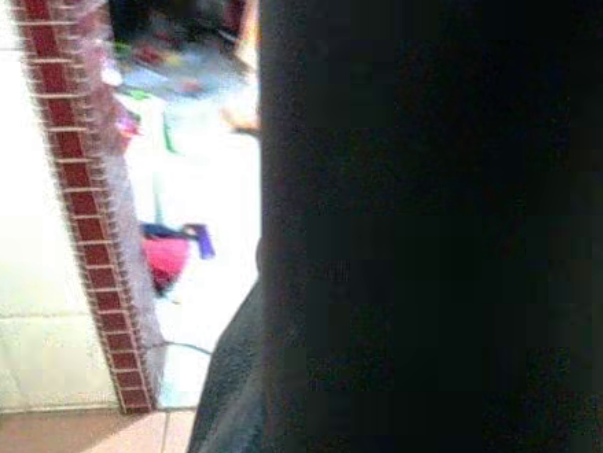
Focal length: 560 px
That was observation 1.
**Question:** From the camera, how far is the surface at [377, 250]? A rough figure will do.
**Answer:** That's 64 millimetres.

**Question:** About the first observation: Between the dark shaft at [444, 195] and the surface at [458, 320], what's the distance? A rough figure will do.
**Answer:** It comes to 16 millimetres.

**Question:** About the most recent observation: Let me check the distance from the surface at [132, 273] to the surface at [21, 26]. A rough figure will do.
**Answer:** Somewhere around 450 millimetres.

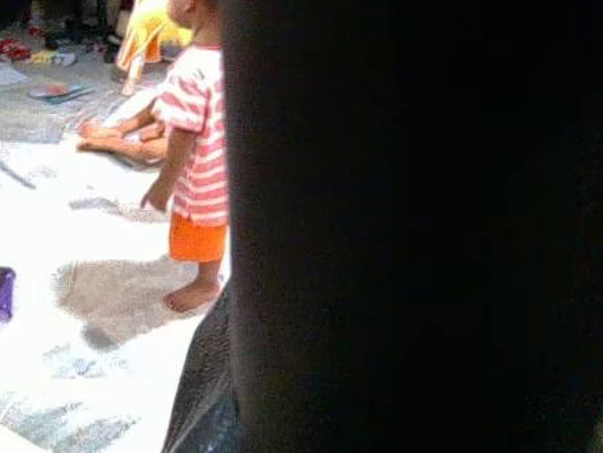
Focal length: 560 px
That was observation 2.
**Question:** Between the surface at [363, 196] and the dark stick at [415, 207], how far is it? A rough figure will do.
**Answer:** Around 6 millimetres.

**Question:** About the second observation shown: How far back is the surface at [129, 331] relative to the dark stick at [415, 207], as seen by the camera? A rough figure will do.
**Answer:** The surface at [129, 331] is farther by 1181 millimetres.

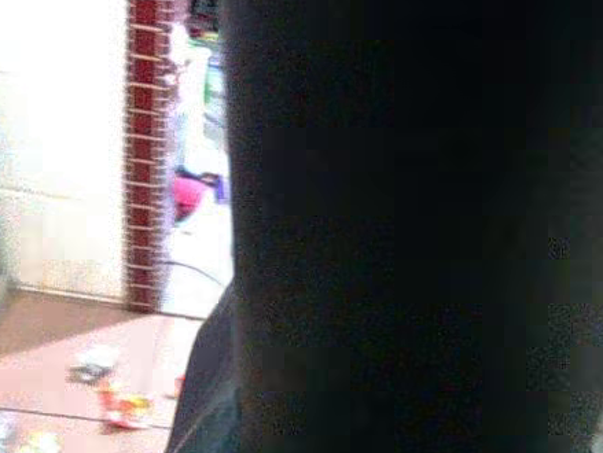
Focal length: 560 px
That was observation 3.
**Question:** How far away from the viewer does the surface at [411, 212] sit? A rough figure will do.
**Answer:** 62 millimetres, roughly.

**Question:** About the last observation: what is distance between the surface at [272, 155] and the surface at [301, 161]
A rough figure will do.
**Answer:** ~4 millimetres

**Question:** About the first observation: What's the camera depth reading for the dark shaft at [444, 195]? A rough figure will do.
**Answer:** 58 millimetres or so.

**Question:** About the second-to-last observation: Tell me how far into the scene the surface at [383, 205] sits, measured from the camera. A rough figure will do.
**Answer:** Roughly 60 millimetres.

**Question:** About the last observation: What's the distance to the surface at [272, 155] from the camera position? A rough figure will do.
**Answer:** 67 millimetres.

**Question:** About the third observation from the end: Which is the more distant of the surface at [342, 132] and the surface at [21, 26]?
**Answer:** The surface at [21, 26] lies farther out.

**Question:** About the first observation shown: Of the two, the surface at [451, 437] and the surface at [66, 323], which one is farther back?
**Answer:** The surface at [66, 323] is further away.

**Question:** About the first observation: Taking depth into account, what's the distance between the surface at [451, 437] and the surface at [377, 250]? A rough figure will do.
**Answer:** They're about 26 millimetres apart.

